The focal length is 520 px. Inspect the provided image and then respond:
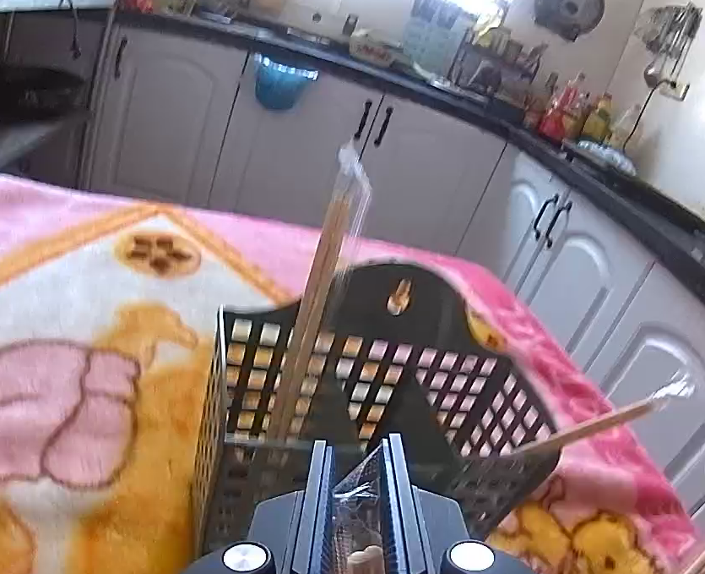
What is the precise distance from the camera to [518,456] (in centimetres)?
24.2

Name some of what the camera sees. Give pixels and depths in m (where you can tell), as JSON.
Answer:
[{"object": "black mesh utensil basket", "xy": [433, 379]}, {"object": "pink bear blanket", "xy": [12, 320], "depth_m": 0.342}]

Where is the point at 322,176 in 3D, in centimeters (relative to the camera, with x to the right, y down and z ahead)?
(-8.9, -33.8, 156.6)

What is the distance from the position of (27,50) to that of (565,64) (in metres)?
1.980

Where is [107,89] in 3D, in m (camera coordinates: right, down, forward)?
(-0.729, -0.611, 1.370)

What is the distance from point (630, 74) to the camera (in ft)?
5.881

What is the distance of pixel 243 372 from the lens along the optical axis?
25.9 cm

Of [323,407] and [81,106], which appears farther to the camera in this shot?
[81,106]

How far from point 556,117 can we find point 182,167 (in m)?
1.269

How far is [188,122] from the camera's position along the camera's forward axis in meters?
1.452

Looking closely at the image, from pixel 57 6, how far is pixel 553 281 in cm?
130.0

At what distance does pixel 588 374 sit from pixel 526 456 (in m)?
0.784

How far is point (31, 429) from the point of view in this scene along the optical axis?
0.270 metres

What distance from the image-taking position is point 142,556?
23.1 cm

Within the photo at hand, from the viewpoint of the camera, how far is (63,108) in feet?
3.998

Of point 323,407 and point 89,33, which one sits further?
point 89,33

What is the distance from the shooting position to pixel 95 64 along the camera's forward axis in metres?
1.298

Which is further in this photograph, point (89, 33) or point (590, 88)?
point (590, 88)
